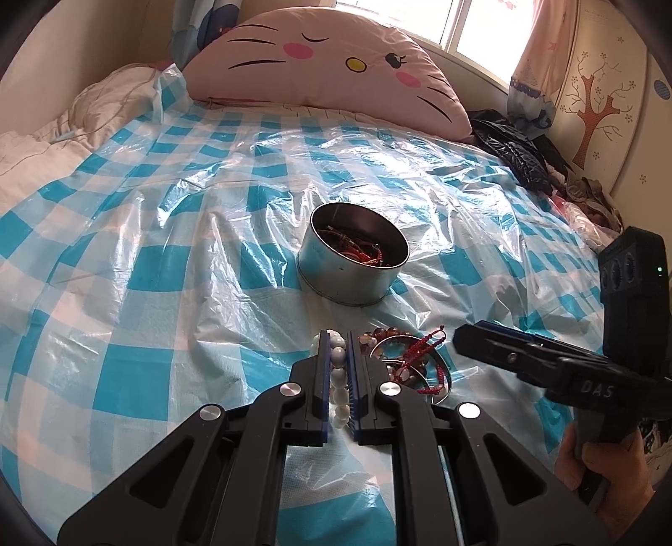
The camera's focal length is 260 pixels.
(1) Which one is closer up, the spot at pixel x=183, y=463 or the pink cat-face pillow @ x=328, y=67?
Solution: spot at pixel x=183, y=463
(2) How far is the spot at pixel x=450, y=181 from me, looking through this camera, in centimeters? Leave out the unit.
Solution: 57.6
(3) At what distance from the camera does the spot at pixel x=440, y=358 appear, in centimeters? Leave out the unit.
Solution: 18.9
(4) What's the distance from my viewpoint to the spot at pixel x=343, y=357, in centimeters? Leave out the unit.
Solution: 11.4
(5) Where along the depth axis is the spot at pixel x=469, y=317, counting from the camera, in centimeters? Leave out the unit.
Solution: 24.8
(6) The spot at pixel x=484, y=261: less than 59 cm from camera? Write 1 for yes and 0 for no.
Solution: 1
